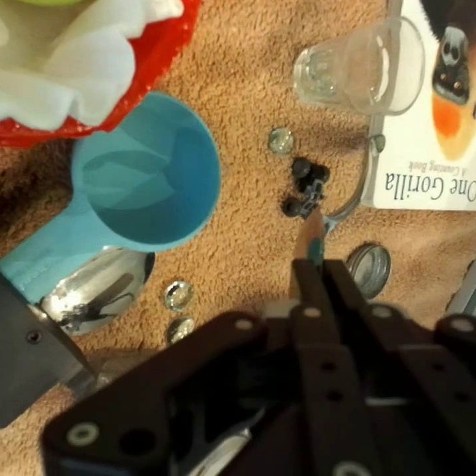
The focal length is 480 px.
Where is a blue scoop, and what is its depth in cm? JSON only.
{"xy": [146, 169], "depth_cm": 24.3}
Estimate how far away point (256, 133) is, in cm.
28.8
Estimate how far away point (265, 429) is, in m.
0.09
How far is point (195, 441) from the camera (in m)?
0.10
